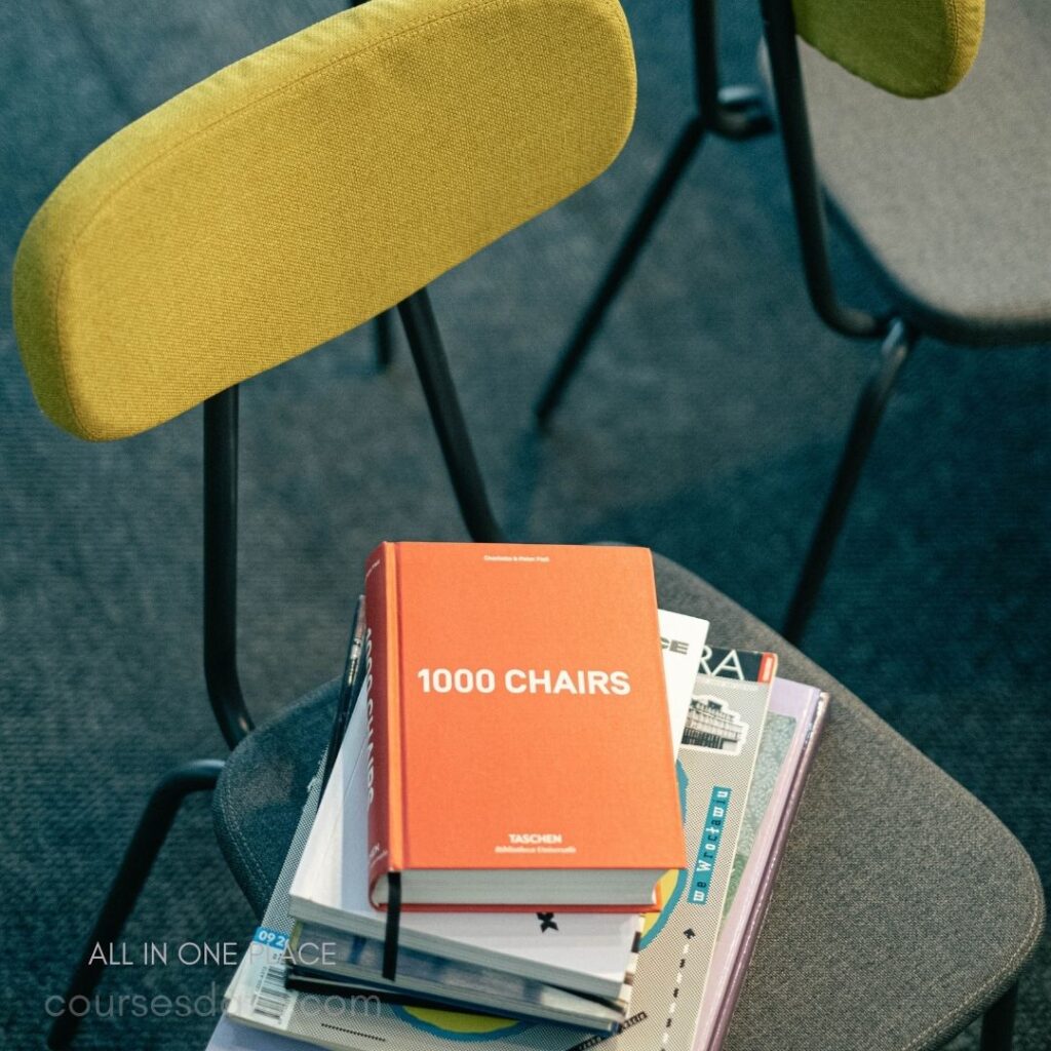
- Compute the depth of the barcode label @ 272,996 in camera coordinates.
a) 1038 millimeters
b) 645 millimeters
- a)
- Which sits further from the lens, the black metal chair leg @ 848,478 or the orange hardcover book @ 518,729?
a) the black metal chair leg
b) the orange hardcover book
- a)
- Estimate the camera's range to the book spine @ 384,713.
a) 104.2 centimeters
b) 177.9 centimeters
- a)
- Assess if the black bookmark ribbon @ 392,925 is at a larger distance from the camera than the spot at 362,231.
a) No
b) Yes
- a)
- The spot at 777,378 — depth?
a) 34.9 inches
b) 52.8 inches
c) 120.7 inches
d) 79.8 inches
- d)
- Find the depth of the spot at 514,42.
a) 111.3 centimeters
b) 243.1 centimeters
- a)
